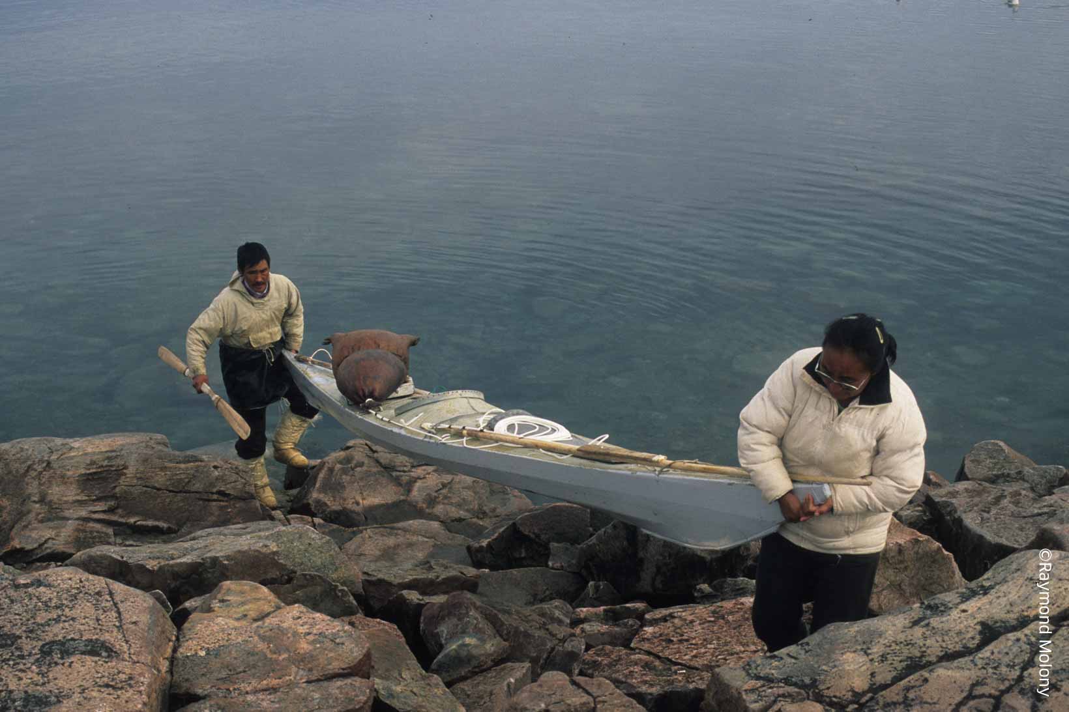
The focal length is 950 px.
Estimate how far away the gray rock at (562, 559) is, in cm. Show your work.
Edges: (548, 558), (580, 558)
Real span ≈ 26.9 cm
Apparent span = 580 - 548 = 32 px
Depth = focal length · real span / apparent span = 950 · 26.9 / 32 = 798.6 cm
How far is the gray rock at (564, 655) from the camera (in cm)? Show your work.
Edges: (544, 671), (582, 638)
Real span ≈ 30.9 cm
Apparent span = √((582 - 544)² + (671 - 638)²) = 50 px
Depth = focal length · real span / apparent span = 950 · 30.9 / 50 = 587.1 cm
